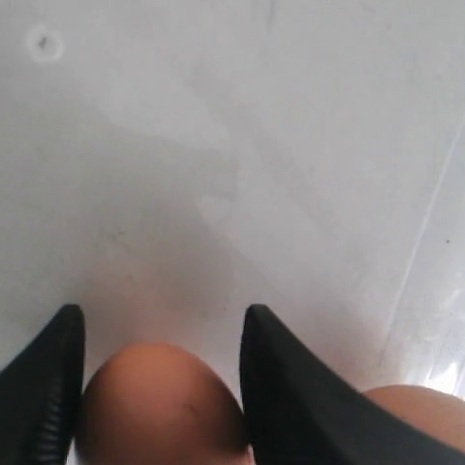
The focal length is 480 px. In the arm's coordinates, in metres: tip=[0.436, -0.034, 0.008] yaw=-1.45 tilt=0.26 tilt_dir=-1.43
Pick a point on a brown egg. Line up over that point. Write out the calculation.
Brown egg: at (442, 416)
Going straight down, the gripper lands at: (154, 314)
Offset right in the image ≈ 0.074 m
Offset up in the image ≈ -0.024 m
Image right, in the arm's axes = (cos(yaw), sin(yaw)) = (cos(-1.45), sin(-1.45)) = (0.121, -0.993)
Image up, in the arm's axes = (-sin(yaw), cos(yaw)) = (0.993, 0.121)
Move = offset right × image right + offset up × image up = 0.074 × (0.121, -0.993) + (-0.024) × (0.993, 0.121) = (-0.015, -0.076) m
Goal = tip + move = (0.436, -0.034) + (-0.015, -0.076) = (0.421, -0.110) m
Distance to move = √((-0.015)² + (-0.076)²) = 0.077 m
Lined up already (within 0.02 m)? 0.077 ≥ 0.02, so no
